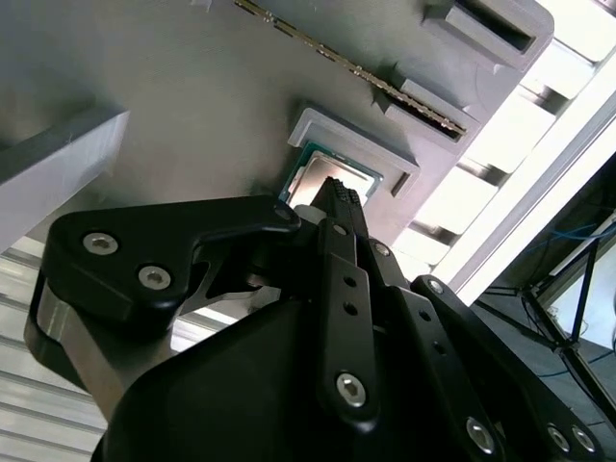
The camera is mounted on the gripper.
Given the spot at pixel <532, 320> and the spot at pixel <570, 56>, return the one closer to the camera. spot at pixel <570, 56>
What's the depth of the spot at pixel <263, 90> in this frame in centimetres? 16
Estimate depth: the spot at pixel <588, 420>. Report lengths in centimetres. 172
